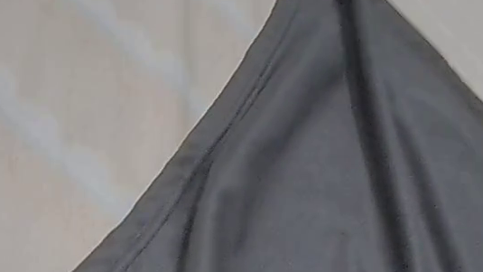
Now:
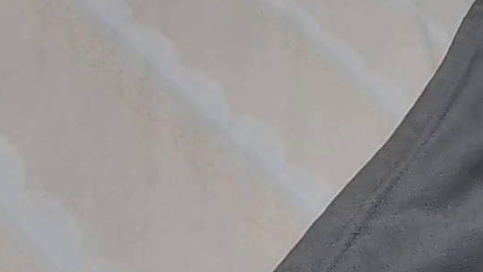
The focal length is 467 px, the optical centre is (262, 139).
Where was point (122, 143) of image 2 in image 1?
out of view
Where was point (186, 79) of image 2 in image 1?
out of view
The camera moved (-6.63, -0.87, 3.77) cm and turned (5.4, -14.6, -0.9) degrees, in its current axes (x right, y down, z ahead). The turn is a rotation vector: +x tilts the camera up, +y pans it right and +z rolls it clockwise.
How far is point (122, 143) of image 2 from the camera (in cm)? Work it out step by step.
In image 1: out of view, so can't triangulate
Depth by eye ≈ 15.9 cm
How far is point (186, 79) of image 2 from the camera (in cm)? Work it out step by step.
In image 1: out of view, so can't triangulate
Depth by eye ≈ 18.5 cm
